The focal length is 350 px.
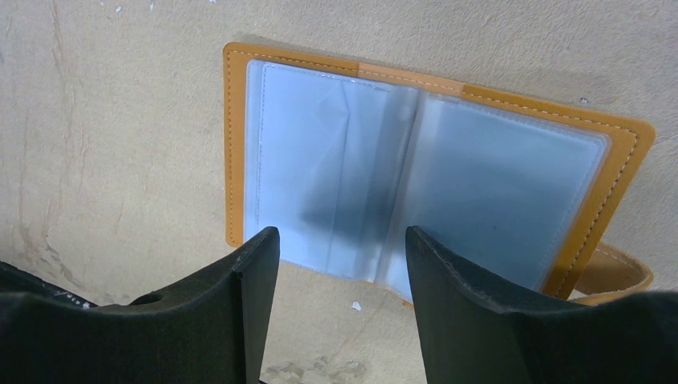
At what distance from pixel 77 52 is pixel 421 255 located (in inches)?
7.92

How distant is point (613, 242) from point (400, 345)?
0.114 metres

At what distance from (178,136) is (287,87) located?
0.076 meters

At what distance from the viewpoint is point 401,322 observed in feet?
0.607

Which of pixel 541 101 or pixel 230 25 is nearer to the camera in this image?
pixel 541 101

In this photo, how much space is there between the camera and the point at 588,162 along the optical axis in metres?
0.122

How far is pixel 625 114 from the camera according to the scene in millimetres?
120

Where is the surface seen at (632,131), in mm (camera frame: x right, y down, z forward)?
(99, -23, 119)

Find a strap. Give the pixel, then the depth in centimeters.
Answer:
(611, 276), 13.5 centimeters

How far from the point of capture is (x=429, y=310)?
0.108 metres

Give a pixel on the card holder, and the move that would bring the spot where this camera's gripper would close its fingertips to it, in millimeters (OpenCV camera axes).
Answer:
(424,184), offset (34, -21, -6)

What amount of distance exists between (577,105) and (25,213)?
343 mm

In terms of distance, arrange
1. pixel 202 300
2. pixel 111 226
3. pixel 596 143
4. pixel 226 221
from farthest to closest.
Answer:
pixel 111 226
pixel 226 221
pixel 596 143
pixel 202 300

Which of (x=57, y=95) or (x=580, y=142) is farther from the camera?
(x=57, y=95)

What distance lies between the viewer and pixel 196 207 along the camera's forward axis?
0.197 meters

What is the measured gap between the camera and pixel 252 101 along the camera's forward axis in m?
0.151

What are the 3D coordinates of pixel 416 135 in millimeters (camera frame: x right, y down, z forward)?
(28, -25, 138)

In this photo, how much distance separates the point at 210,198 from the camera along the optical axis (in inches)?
7.52

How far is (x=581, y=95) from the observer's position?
0.121m
